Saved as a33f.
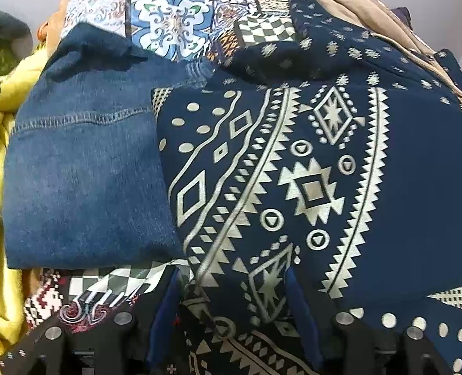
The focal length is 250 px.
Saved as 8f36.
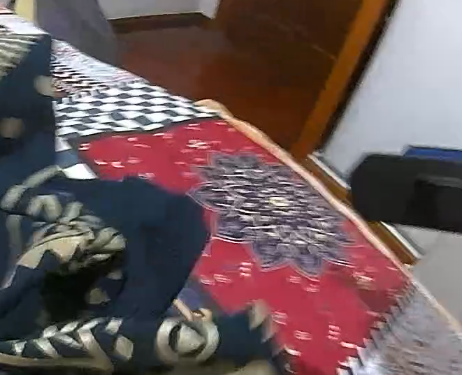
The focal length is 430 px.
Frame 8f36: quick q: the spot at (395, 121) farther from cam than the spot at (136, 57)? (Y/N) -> N
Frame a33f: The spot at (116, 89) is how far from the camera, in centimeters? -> About 24.2 centimeters
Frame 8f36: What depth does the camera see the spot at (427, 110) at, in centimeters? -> About 101.9 centimeters
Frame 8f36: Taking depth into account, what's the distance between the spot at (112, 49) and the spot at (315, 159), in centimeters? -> About 76.5 centimeters
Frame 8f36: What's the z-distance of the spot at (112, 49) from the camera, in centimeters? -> About 140.9 centimeters
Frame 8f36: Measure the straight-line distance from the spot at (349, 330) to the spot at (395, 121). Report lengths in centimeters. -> About 95.8 centimeters
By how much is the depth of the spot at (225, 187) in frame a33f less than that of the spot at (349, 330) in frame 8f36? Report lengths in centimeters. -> 11.8 centimeters
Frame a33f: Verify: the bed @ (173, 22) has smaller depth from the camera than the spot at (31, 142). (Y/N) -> N
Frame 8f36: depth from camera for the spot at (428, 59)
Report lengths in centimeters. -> About 98.5 centimeters
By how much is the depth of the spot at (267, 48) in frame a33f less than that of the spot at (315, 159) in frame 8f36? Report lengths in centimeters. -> 112.4 centimeters
